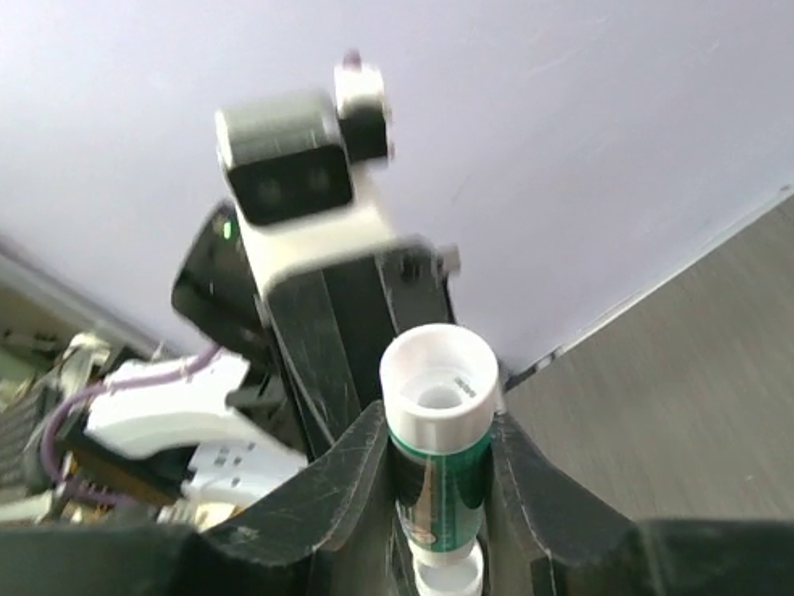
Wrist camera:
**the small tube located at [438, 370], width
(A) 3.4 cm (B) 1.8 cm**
(B)

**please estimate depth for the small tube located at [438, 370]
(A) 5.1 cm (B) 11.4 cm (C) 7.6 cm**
(B)

